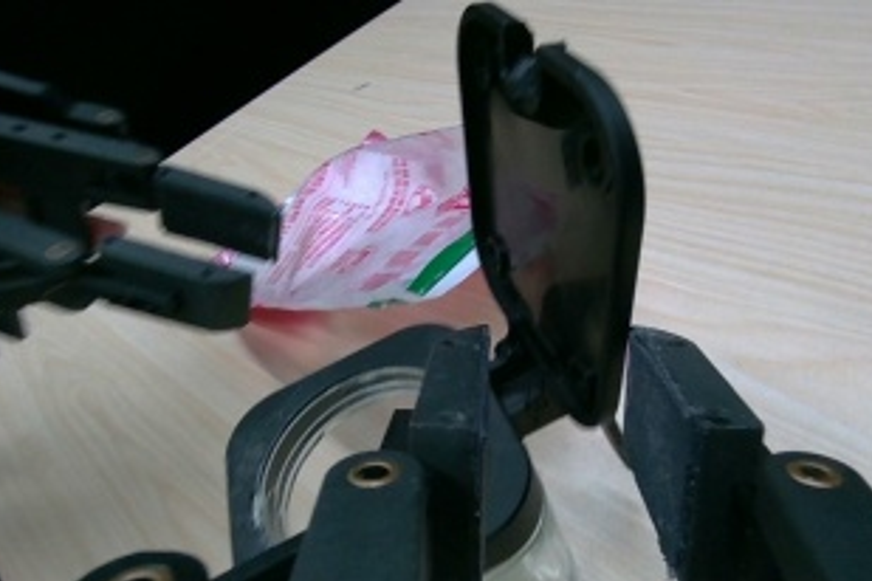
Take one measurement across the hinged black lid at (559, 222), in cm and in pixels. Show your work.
Real size ≈ 6.7 cm
Opposite edges: (542, 45), (579, 421)
Apparent size = √((579 - 542)² + (421 - 45)²) = 378 px
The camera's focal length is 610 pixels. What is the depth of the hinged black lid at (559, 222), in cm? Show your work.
Depth = focal length × real size / apparent size = 610 × 6.7 / 378 = 10.8 cm
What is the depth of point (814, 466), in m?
0.072
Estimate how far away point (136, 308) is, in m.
0.173
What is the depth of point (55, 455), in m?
0.304
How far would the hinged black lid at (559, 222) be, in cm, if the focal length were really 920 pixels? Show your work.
Depth = focal length × real size / apparent size = 920 × 6.7 / 378 = 16.3 cm
